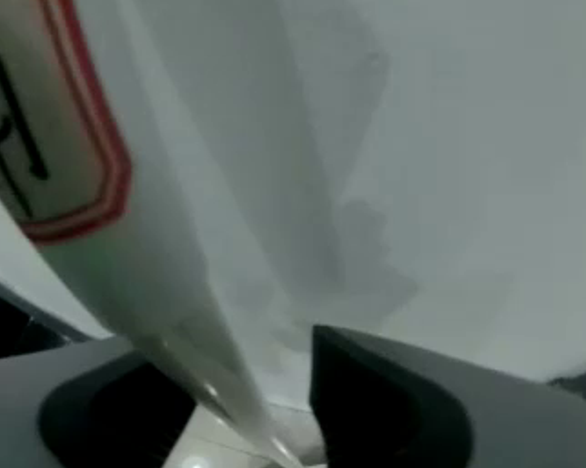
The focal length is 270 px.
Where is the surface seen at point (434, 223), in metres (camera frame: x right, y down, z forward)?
(0.045, -0.003, 0.085)

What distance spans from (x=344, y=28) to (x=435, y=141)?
38 mm

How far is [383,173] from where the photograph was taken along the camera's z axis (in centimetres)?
7.7

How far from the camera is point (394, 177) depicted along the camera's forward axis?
77 millimetres

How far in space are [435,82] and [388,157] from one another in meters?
0.023

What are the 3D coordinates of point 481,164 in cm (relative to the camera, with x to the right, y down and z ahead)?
(5.5, -1.8, 7.1)

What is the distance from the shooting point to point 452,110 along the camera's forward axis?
0.063 m

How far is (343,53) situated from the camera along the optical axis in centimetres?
5.8

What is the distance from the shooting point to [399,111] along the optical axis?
6.5 cm

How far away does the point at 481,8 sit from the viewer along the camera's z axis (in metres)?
0.046

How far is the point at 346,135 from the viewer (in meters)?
0.071

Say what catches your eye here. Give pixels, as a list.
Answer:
- red-edged label (26, 102)

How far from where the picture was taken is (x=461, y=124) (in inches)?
2.56

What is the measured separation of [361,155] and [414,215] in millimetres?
27
